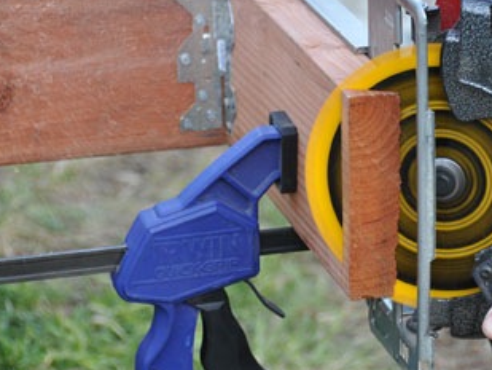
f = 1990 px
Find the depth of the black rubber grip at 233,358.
The black rubber grip at 233,358 sits about 147.4 cm away.
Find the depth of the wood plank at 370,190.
The wood plank at 370,190 sits about 133.9 cm away.
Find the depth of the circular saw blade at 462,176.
The circular saw blade at 462,176 sits about 137.3 cm away.
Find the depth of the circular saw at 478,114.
The circular saw at 478,114 sits about 135.0 cm away.
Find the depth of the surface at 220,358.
The surface at 220,358 sits about 147.1 cm away.
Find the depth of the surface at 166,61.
The surface at 166,61 sits about 153.6 cm away.
